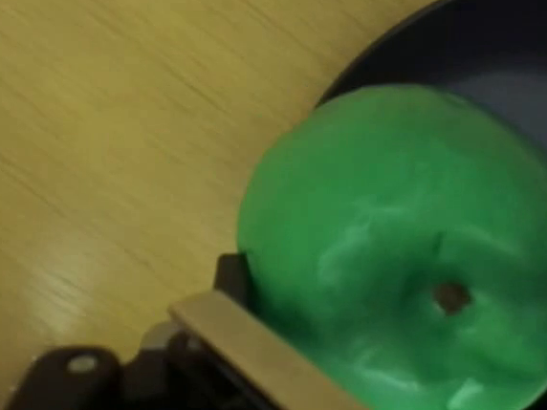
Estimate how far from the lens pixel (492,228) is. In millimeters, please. About 124 millimeters
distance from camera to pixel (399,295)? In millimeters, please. About 127 millimeters
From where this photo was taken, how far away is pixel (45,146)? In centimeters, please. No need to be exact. About 28 centimeters
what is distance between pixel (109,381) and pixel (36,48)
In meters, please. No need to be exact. About 0.19 meters
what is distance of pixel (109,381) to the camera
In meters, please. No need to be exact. About 0.11 meters
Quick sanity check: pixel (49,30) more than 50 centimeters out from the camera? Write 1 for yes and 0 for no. 0
